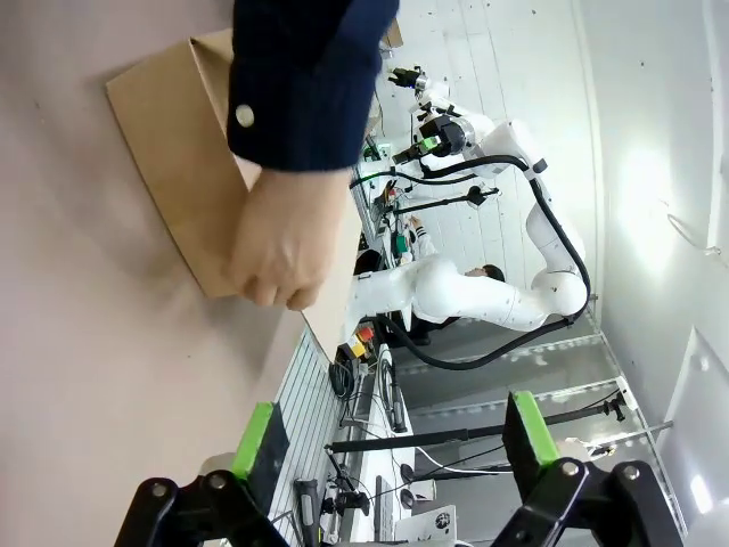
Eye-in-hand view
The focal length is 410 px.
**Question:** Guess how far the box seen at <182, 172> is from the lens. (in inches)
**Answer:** 13.5 in

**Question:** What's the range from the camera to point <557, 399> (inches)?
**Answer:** 119.4 in

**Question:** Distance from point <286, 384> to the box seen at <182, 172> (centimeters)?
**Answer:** 61.7 cm

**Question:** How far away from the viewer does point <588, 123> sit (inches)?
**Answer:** 110.8 in

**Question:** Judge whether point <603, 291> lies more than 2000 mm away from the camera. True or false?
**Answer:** True

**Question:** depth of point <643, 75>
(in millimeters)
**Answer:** 1973 mm

